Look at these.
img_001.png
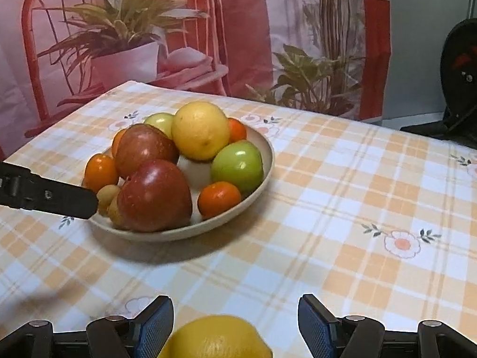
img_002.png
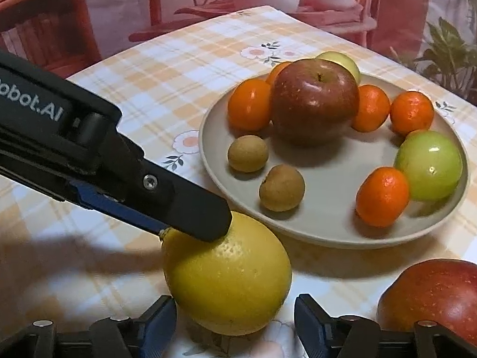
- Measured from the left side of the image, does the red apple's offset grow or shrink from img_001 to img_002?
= grow
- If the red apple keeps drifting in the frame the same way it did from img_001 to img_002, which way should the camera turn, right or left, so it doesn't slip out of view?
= right
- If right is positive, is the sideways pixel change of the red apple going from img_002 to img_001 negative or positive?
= negative
